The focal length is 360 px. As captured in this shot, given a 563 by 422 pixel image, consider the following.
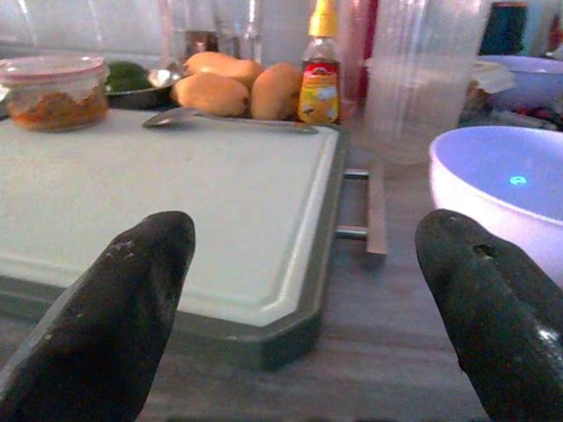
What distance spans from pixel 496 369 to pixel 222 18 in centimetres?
62.0

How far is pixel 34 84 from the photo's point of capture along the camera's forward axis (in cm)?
31.5

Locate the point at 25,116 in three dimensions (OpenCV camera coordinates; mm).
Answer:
(-246, -90, 330)

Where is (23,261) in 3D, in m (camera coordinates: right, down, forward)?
(-0.134, 0.026, 0.178)

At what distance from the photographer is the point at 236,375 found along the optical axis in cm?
14.9

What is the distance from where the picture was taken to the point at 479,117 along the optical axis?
1.502 feet

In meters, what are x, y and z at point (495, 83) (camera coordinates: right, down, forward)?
(0.235, -0.142, 0.389)

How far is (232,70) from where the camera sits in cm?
45.6

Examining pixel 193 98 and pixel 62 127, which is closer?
pixel 62 127

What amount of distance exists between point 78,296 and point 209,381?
0.10 meters

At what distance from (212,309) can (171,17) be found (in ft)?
2.04

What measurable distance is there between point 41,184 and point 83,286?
0.23 m

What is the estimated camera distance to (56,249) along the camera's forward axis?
186 millimetres

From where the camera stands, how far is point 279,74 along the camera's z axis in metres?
0.41

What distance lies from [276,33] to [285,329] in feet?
1.68

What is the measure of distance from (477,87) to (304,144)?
21.3cm

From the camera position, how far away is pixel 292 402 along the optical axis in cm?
14.0

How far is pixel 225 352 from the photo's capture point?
0.15 metres

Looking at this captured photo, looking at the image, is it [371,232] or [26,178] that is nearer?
[371,232]

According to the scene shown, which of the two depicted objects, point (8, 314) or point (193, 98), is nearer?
point (8, 314)

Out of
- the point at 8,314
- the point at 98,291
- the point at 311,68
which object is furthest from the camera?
the point at 311,68

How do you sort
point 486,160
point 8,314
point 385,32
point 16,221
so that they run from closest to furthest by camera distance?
1. point 8,314
2. point 16,221
3. point 486,160
4. point 385,32

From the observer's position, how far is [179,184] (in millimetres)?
254
